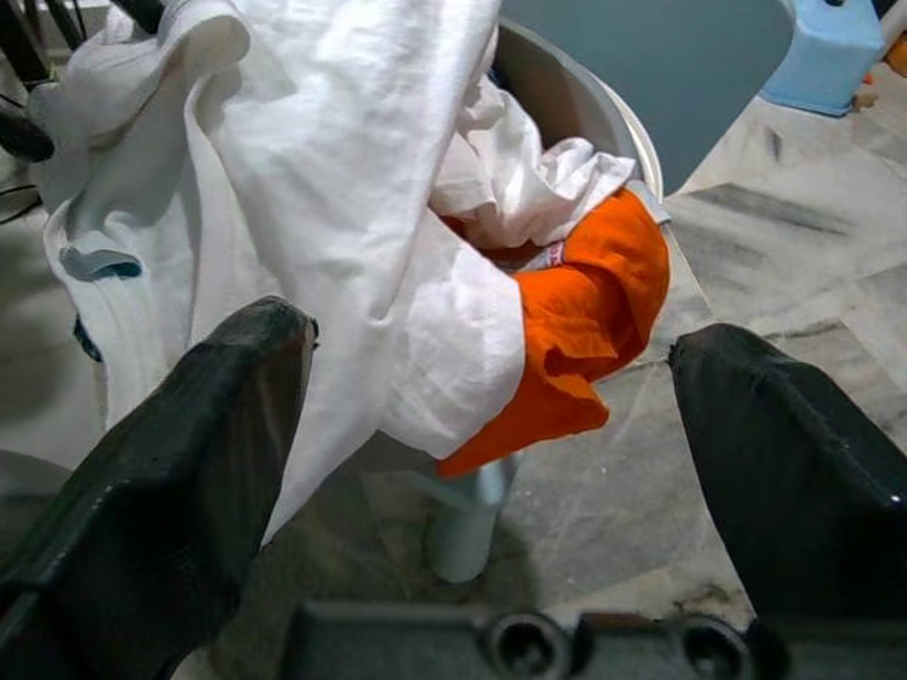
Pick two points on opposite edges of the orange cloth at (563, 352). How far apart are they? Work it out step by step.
True size ≈ 15.3 cm
Edges: (525, 446), (629, 192)
Size in the image = sqrt((629 - 525)^2 + (446 - 192)^2) = 274 px
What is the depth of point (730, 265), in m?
1.126
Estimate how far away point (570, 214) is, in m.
0.319
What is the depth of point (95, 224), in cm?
26.8
